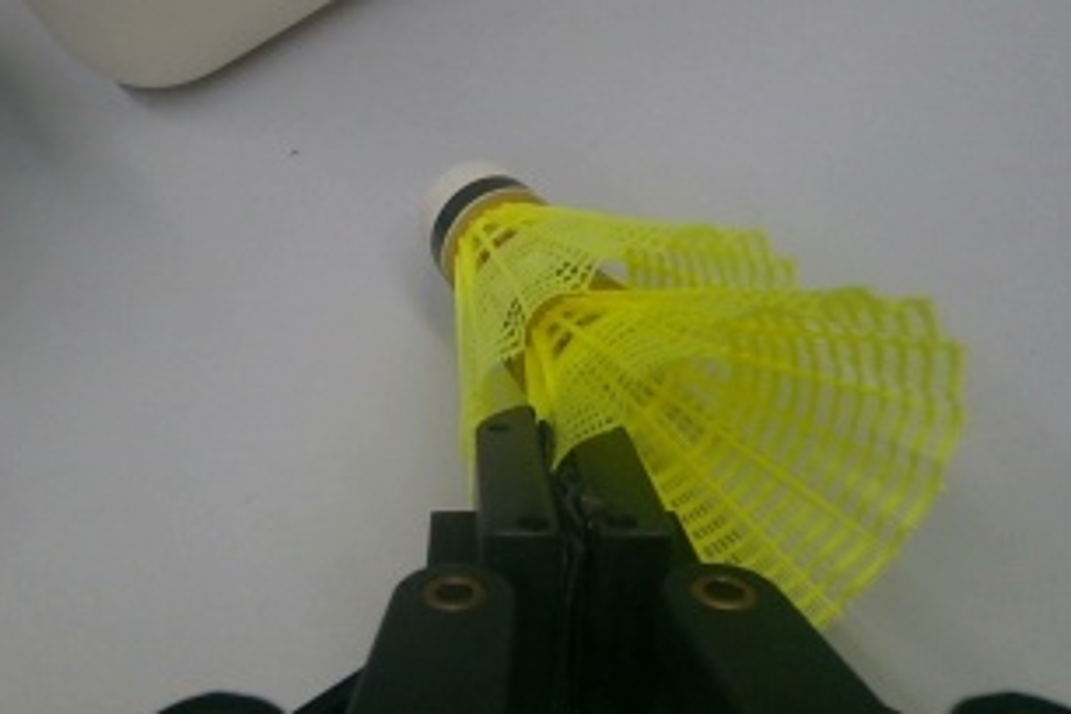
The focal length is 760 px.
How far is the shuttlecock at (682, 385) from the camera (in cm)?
14.4
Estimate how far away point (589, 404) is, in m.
0.123
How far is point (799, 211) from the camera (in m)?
0.175
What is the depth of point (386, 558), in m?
0.156
